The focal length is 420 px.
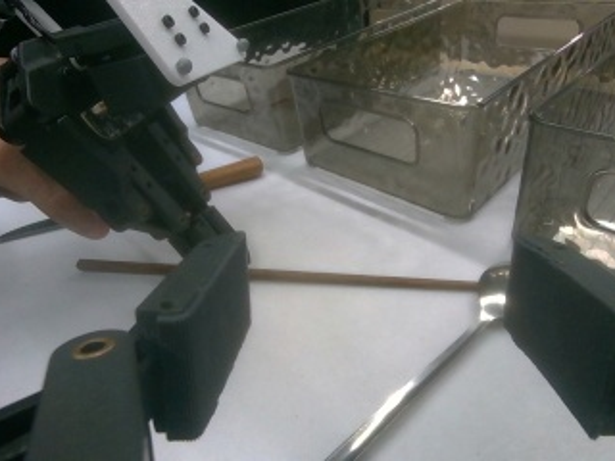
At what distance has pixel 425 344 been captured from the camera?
192mm

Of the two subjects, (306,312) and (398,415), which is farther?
(306,312)

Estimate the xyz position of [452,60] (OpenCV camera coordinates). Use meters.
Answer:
(0.163, -0.191, 0.455)

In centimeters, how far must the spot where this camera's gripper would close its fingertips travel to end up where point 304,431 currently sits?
9.7

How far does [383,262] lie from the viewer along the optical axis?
0.24m

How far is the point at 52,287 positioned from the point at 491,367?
258 millimetres

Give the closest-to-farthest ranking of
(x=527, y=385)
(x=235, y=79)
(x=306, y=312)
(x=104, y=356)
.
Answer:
(x=104, y=356), (x=527, y=385), (x=306, y=312), (x=235, y=79)

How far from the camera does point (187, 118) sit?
47.7 centimetres

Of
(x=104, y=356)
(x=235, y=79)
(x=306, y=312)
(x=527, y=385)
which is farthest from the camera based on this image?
(x=235, y=79)

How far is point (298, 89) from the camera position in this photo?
0.30 meters

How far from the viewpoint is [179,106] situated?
1.677ft

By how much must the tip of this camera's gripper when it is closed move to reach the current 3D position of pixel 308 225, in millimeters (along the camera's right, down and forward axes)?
(-16, -10, 171)

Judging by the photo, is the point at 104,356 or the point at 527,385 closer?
the point at 104,356

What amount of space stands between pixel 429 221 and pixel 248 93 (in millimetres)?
191

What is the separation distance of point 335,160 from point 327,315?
5.46 inches

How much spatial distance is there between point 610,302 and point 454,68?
452 mm

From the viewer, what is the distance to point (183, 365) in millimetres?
68

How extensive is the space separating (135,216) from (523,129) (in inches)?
9.39

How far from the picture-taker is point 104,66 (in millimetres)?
168

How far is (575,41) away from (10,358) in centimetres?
39.7

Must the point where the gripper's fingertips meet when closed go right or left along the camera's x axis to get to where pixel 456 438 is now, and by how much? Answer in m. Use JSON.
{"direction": "right", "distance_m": 0.040}

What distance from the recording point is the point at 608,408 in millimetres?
69

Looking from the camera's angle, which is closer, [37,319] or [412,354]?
[412,354]

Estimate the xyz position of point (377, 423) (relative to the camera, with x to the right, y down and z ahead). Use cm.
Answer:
(2.9, 7.8, 16.7)

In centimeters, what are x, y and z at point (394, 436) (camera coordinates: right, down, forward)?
(3.5, 8.1, 16.2)

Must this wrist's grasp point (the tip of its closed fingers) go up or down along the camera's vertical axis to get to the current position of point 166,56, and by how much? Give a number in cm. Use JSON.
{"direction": "up", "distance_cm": 7.3}

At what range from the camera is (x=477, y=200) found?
255 millimetres
